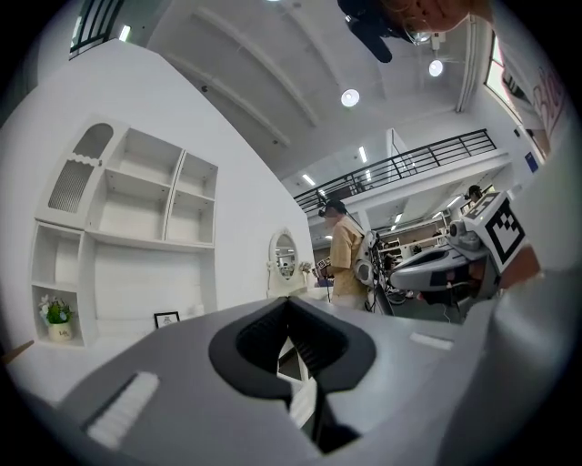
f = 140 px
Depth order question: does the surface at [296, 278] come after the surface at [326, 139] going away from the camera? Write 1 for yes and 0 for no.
0
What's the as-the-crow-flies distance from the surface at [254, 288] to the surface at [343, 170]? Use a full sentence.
The segment joining the surface at [254, 288] and the surface at [343, 170] has a length of 20.2 ft.
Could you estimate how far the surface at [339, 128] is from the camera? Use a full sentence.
The picture puts the surface at [339, 128] at a depth of 14.5 ft.
